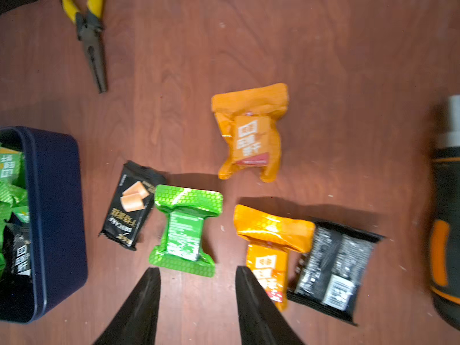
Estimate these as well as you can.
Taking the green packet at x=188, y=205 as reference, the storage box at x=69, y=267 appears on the left side in the photo.
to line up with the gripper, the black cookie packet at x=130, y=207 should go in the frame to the right.
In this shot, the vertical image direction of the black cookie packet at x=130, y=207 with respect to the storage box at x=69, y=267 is up.
